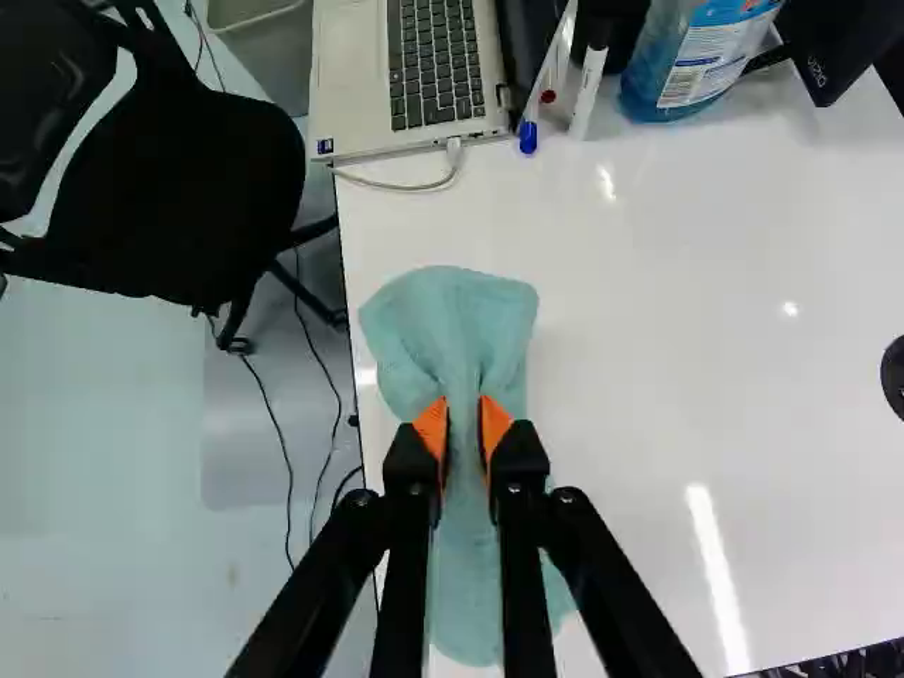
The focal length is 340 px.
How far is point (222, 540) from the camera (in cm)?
108.4
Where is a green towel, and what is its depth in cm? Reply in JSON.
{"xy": [447, 331], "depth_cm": 18.6}
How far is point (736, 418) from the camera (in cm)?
27.8
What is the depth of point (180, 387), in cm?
120.3
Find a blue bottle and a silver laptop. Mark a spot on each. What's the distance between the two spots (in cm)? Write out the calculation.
Blue bottle: pixel (695, 48), depth: about 26.5 cm
Silver laptop: pixel (406, 71), depth: about 37.1 cm
Offset across the image: about 26.1 cm
Depth offset = 37.1 - 26.5 = 10.6 cm
Distance = sqrt(offset across the image^2 + depth offset^2) = sqrt(26.1^2 + 10.6^2) = 28.2 cm
